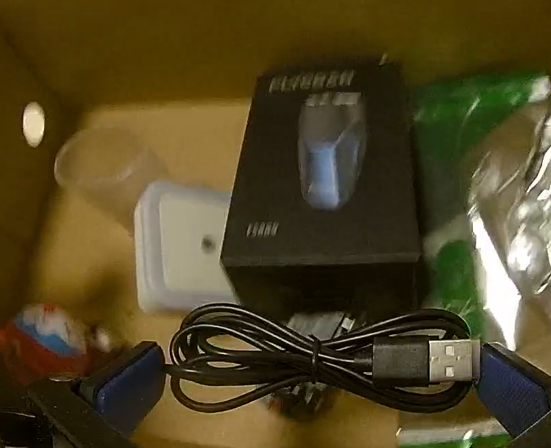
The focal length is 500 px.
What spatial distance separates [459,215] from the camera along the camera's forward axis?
22.4 cm

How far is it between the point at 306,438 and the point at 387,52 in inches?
8.09

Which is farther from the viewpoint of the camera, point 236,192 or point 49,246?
point 49,246

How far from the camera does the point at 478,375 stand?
0.115 metres

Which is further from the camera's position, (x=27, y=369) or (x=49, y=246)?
(x=49, y=246)

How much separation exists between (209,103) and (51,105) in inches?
4.59

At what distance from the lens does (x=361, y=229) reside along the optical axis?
20.5 centimetres

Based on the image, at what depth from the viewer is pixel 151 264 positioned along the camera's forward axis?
0.228 meters

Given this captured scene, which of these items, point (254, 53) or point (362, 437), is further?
point (254, 53)

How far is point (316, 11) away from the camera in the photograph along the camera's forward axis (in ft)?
0.811

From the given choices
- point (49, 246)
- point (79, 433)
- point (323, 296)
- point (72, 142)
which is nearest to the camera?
point (79, 433)

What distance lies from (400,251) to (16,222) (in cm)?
24.4

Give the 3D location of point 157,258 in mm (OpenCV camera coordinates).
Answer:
(-54, 16, 230)

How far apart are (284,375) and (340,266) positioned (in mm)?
70

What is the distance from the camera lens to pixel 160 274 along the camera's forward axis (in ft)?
0.746

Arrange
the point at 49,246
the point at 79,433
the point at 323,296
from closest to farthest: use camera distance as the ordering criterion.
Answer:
the point at 79,433 < the point at 323,296 < the point at 49,246

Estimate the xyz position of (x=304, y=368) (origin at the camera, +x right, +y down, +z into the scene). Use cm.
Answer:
(0.8, 4.0, 13.7)

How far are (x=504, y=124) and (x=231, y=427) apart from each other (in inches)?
8.16

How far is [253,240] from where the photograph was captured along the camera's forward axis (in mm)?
209

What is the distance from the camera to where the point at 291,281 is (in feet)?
0.687

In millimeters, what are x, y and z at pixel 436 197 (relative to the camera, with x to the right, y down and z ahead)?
(77, -13, 235)

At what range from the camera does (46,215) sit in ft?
1.082

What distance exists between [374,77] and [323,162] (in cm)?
6.6
